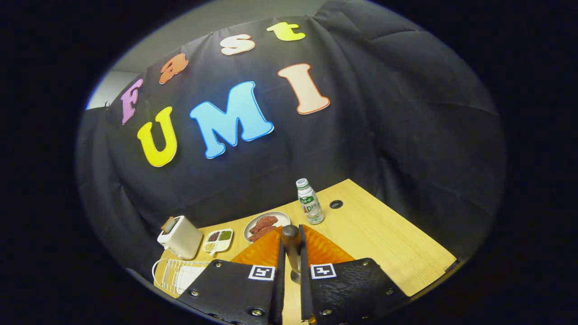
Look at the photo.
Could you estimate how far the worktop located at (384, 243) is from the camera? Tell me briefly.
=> The worktop located at (384, 243) sits about 294 mm away.
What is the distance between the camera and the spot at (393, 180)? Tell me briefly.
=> Roughly 673 mm.
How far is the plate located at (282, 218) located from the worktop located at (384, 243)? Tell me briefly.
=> ~399 mm
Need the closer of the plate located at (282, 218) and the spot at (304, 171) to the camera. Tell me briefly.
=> Looks like the plate located at (282, 218).
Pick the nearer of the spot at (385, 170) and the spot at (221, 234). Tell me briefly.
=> The closer one is the spot at (221, 234).
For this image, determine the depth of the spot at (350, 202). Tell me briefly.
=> The depth is 549 mm.
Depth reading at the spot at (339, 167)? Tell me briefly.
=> Depth: 715 mm.
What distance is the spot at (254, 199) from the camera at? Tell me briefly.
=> 681 mm.
